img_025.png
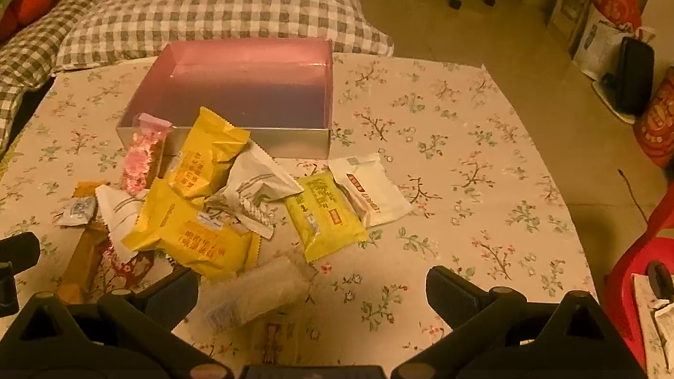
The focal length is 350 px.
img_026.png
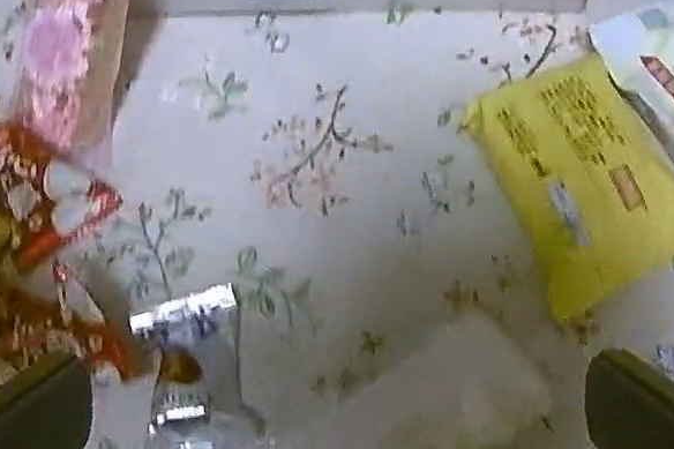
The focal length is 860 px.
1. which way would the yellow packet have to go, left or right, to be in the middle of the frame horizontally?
left
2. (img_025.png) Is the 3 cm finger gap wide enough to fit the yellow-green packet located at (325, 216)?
no
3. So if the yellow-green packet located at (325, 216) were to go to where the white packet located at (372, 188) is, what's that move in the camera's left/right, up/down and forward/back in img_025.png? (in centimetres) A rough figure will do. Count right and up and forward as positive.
(5, 3, 4)
